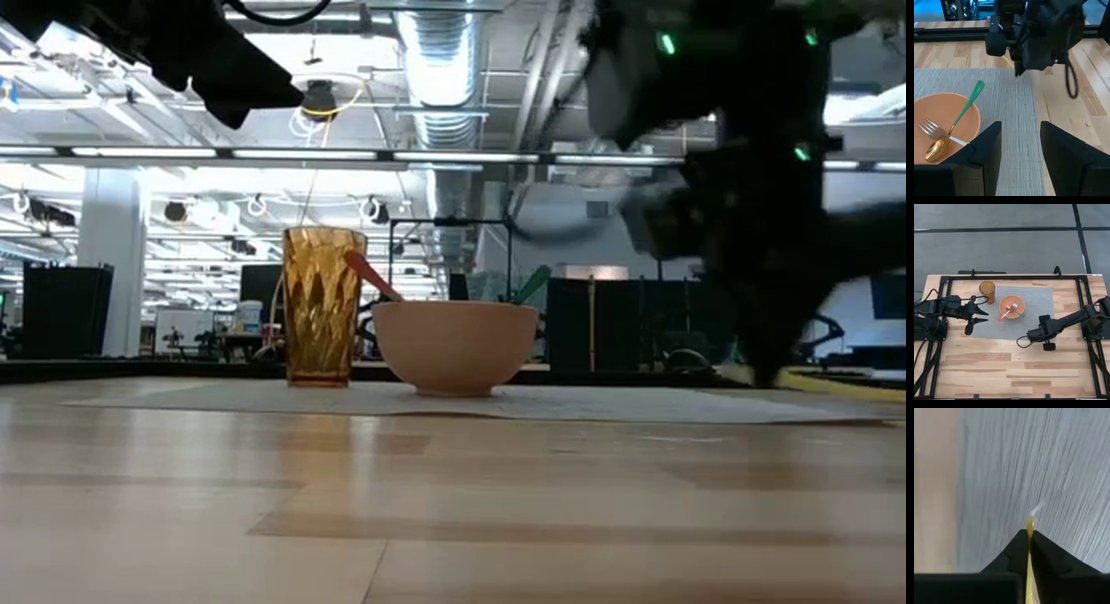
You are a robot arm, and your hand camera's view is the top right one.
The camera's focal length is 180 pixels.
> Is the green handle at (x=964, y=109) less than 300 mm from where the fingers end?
yes
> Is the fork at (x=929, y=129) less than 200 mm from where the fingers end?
no
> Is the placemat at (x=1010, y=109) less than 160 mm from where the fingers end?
no
